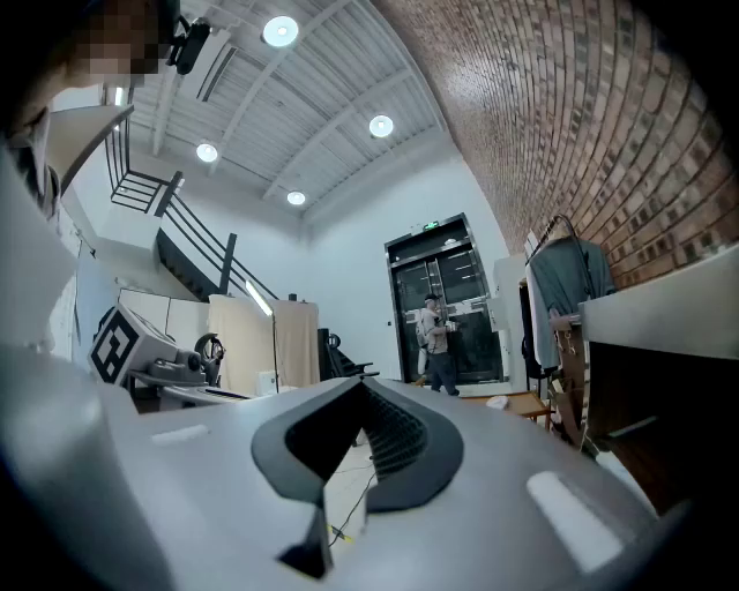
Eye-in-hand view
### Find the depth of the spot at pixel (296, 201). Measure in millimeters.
approximately 4461 millimeters

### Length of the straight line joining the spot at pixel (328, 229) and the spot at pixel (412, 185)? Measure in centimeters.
approximately 280.7 centimeters

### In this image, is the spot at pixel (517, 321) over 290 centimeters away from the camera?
no

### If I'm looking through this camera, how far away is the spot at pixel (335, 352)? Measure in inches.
approximately 69.8 inches

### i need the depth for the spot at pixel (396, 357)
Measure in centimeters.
approximately 361.0 centimeters

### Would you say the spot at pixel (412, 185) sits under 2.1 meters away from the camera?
no

